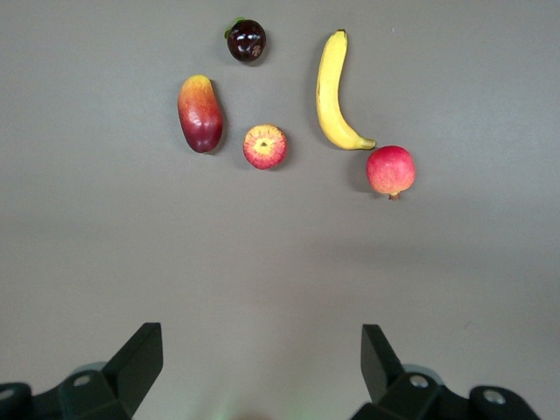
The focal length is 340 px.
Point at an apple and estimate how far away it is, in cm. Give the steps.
Location: (265, 144)
Endpoints: (265, 124), (265, 169)
Apparent span = 169 - 124 = 45 px
Actual span: about 6.8 cm
Depth = focal length * actual span / apparent span = 340 * 6.8 / 45 = 51.4 cm
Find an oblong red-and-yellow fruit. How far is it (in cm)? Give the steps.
Location: (201, 118)
Endpoints: (187, 79), (211, 149)
Apparent span = sqrt((211 - 187)^2 + (149 - 79)^2) = 74 px
Actual span: about 11.4 cm
Depth = focal length * actual span / apparent span = 340 * 11.4 / 74 = 52.4 cm
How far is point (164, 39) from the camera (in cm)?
55.8
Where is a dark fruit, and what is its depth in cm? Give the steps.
Location: (246, 37)
Endpoints: (232, 54), (260, 25)
Apparent span = sqrt((260 - 232)^2 + (54 - 25)^2) = 40 px
Actual span: about 6.0 cm
Depth = focal length * actual span / apparent span = 340 * 6.0 / 40 = 51.0 cm
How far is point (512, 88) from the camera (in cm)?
55.4
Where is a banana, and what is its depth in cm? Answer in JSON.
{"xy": [335, 127], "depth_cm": 54.0}
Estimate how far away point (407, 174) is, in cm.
51.9
